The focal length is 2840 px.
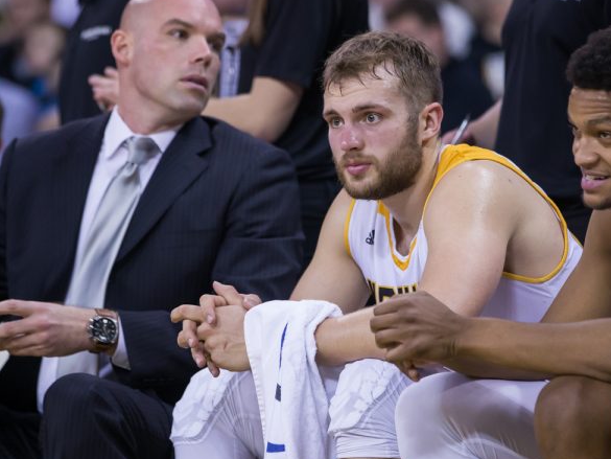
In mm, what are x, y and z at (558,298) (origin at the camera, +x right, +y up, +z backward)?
(615, -168, -6913)

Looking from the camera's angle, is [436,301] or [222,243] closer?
[436,301]

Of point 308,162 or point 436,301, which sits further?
point 308,162

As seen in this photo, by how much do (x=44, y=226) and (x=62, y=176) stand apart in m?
0.21

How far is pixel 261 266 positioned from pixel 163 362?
494mm

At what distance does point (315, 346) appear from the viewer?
22.9 ft

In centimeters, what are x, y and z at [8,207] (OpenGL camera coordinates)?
(-91, 7, -869)

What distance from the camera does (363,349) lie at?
22.4ft

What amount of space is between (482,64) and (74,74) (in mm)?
5053

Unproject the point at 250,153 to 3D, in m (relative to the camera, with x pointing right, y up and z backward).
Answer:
(-0.16, 0.23, -8.45)

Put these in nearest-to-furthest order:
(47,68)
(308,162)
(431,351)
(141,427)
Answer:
(431,351) → (141,427) → (308,162) → (47,68)

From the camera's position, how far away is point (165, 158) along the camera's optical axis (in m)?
8.52

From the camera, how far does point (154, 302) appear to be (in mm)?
8231

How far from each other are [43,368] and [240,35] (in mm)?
1753

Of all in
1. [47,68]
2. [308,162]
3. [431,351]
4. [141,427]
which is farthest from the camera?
[47,68]

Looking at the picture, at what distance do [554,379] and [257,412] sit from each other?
1272 millimetres

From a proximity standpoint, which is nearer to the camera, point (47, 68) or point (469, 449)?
point (469, 449)

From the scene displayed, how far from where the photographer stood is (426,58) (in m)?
7.46

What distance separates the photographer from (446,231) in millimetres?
6897

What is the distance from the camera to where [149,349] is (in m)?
7.74

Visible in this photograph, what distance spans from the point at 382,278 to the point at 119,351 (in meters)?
0.77

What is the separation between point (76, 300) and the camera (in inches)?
330

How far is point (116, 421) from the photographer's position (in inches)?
283
